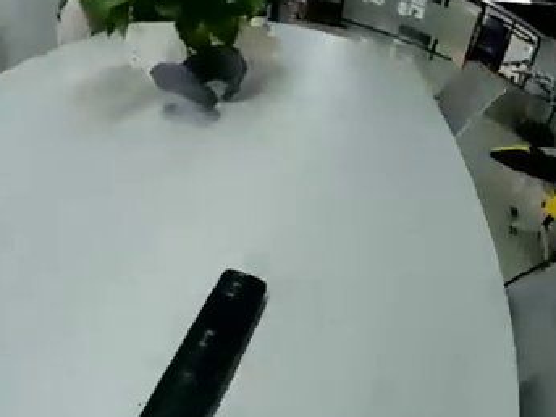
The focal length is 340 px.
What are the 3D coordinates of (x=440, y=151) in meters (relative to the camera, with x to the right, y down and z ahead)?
(0.303, -0.118, 0.581)

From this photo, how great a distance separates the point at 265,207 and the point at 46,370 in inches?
9.94

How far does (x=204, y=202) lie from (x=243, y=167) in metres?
0.081

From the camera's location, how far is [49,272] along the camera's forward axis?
23.9 centimetres

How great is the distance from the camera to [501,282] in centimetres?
34.9

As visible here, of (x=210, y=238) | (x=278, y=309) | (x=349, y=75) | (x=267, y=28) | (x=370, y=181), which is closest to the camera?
(x=278, y=309)

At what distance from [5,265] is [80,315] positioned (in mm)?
103

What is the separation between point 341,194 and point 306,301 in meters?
0.163

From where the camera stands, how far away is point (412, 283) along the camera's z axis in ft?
1.025

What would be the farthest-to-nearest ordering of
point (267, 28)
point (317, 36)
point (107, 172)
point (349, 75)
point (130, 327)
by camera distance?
1. point (317, 36)
2. point (349, 75)
3. point (267, 28)
4. point (107, 172)
5. point (130, 327)

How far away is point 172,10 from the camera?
0.444 meters

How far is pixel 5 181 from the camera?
32.0cm

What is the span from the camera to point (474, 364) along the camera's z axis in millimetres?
255

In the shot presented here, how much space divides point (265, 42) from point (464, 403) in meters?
0.598

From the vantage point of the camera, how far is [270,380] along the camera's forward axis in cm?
21.3

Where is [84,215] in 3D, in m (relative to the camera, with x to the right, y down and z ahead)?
(-0.187, 0.001, 0.297)

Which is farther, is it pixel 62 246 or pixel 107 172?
pixel 107 172

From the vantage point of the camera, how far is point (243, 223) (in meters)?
0.325

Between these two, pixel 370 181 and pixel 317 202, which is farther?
pixel 370 181

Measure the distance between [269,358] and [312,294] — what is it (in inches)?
2.78

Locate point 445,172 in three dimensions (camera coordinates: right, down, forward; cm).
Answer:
(27.7, -7.1, 51.7)

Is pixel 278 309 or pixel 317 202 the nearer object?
pixel 278 309

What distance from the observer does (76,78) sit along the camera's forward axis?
59.3 centimetres
